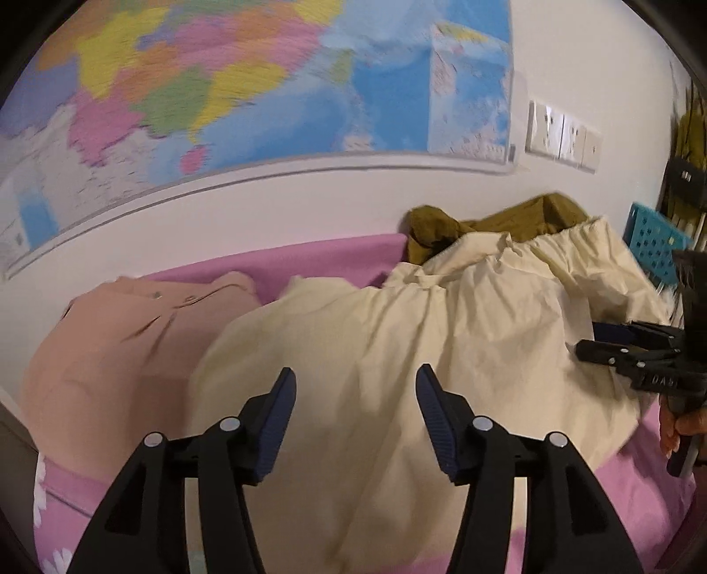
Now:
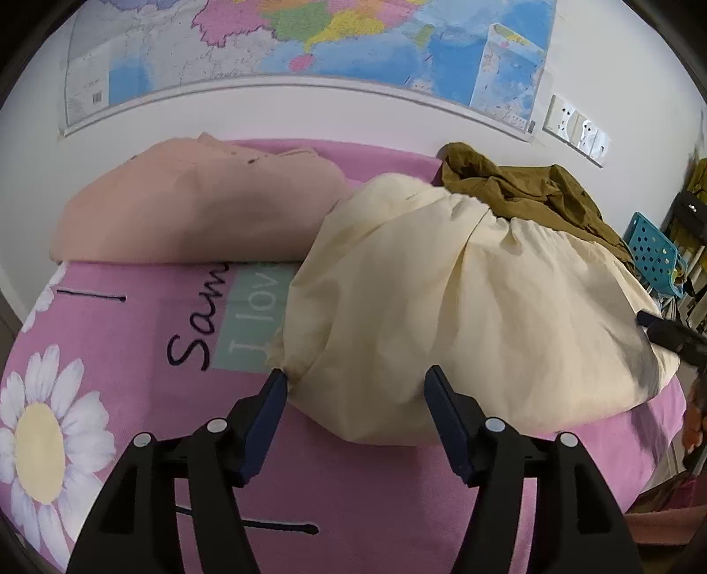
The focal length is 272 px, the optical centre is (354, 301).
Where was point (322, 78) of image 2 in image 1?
[223, 173]
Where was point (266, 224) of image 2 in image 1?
hidden
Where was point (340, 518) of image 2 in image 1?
out of view
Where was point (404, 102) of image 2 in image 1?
[339, 173]
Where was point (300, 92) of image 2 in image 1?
[203, 200]
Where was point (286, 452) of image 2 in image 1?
out of view
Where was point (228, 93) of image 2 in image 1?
[128, 221]
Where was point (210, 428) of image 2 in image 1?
on the gripper
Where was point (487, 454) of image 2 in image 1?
on the gripper
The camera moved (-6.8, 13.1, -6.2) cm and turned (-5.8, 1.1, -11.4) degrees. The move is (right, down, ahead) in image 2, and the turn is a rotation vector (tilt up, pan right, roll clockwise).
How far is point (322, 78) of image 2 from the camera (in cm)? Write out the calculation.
Match in image 1: (223, 173)
Lens distortion: too large to triangulate
Estimated depth ≈ 29.0 cm
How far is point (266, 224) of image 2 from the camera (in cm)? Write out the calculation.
Match in image 1: hidden, so can't triangulate
Estimated depth ≈ 20.1 cm
